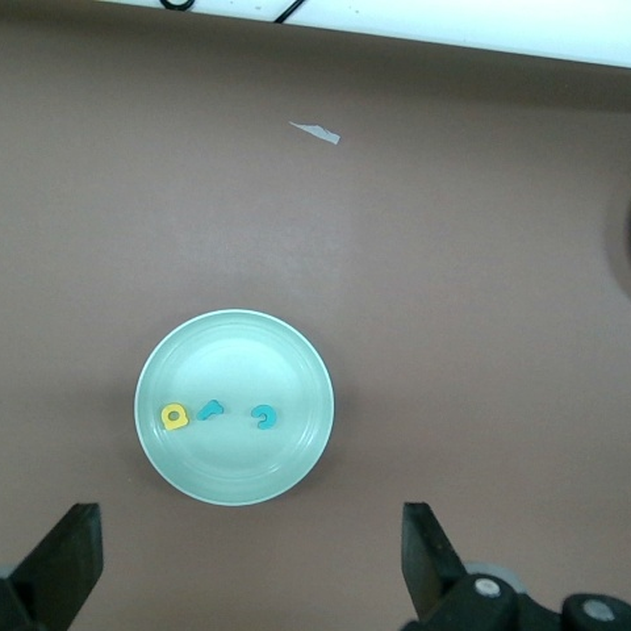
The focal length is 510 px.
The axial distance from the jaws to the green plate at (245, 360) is 14 inches.
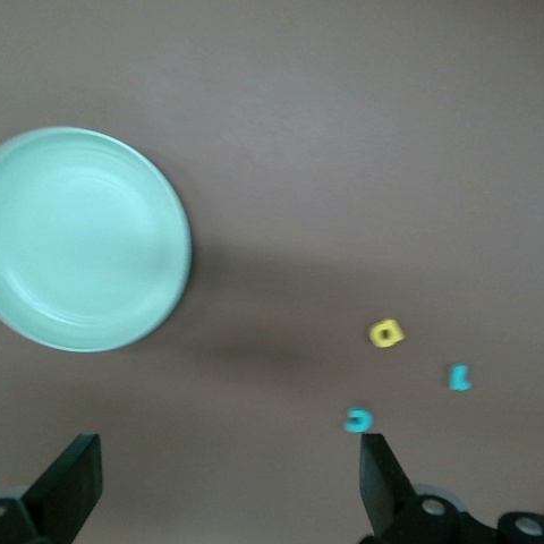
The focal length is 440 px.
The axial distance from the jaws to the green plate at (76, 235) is 10 inches.
